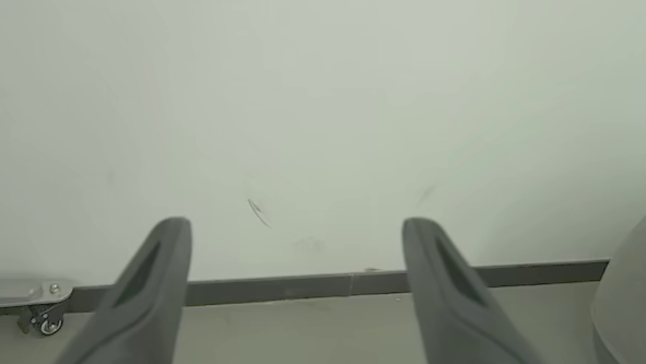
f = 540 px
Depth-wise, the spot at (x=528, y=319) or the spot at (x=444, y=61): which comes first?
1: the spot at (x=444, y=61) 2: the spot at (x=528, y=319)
1

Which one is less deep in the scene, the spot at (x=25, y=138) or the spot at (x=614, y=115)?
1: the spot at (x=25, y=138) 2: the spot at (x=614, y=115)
1

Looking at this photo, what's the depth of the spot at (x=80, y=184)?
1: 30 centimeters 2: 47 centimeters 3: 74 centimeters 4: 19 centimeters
3

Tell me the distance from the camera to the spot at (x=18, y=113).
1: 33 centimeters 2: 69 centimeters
2

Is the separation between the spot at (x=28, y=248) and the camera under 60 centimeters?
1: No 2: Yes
1

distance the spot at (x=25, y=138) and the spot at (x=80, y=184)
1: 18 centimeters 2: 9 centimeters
2

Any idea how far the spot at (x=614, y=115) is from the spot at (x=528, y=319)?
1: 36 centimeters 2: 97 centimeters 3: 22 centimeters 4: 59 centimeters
1

